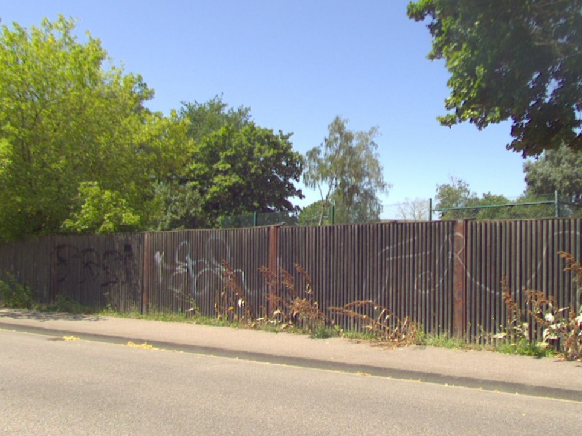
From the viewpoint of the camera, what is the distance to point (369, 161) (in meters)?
80.1

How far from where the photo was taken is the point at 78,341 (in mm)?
12010

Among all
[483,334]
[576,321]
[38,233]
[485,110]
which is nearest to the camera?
[576,321]

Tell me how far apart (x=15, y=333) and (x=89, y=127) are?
21.7 feet

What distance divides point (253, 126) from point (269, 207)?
1278 centimetres

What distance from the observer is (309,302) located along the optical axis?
38.7 ft

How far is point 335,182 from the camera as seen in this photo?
3115 inches

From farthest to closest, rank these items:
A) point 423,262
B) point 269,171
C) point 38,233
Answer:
point 269,171 → point 38,233 → point 423,262

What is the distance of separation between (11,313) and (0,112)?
521 cm

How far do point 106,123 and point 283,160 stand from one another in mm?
50924

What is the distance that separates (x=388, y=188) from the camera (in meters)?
79.7

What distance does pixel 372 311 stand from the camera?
1094cm

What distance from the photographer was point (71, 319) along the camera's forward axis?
1448 centimetres

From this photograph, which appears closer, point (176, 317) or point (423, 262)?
point (423, 262)

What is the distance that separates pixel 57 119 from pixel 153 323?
6822mm

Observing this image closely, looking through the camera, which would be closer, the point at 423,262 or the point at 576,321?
the point at 576,321

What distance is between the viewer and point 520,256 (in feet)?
31.2

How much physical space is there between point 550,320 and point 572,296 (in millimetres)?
475

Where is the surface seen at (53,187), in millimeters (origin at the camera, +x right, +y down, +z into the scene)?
(-6958, -867, 17785)

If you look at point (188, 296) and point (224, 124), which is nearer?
point (188, 296)

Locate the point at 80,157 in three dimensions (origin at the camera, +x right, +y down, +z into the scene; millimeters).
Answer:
(-5759, -1590, 16650)

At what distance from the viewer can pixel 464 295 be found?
9942 mm

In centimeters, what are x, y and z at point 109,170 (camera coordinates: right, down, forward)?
(-511, -129, 1711)
